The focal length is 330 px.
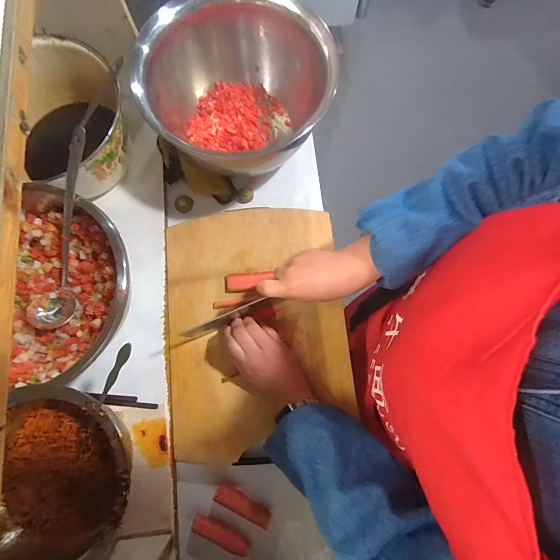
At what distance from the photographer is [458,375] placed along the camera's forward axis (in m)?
0.228

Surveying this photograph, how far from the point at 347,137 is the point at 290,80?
1790 mm

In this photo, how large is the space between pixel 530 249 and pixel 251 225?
15.93 inches

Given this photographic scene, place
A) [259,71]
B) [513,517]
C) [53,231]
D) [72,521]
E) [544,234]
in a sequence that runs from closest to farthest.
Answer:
[513,517], [544,234], [72,521], [53,231], [259,71]

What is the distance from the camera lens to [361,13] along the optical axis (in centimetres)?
158.3

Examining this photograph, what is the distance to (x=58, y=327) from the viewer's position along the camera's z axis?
467mm

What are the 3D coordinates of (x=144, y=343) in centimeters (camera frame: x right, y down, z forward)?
(-21.2, 9.9, 50.6)

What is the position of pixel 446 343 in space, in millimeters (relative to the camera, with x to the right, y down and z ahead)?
(128, 49, 252)

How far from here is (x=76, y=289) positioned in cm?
49.8

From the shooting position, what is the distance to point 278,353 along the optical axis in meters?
0.453

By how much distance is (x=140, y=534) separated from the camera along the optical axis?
45.2 cm

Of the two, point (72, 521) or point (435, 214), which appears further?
point (72, 521)

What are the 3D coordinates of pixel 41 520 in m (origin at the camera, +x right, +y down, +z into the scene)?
(-0.308, 0.310, 0.420)

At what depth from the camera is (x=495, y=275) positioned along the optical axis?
0.786 feet

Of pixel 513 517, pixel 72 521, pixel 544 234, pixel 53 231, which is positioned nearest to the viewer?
pixel 513 517

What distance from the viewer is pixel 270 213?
0.559 m

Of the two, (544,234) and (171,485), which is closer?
(544,234)

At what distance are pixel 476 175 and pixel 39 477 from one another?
24.83 inches

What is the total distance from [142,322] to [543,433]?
1.603 feet

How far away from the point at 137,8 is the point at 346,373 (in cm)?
168.3

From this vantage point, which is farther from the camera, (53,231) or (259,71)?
(259,71)

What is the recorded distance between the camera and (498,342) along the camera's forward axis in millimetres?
212

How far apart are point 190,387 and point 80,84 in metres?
0.522
